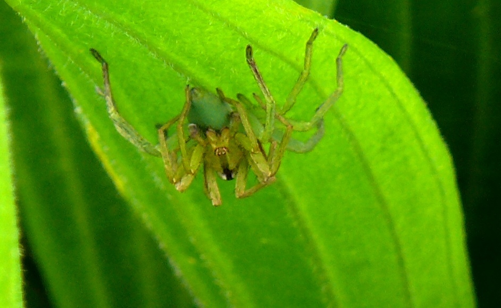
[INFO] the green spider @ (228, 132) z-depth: 13.5 centimeters
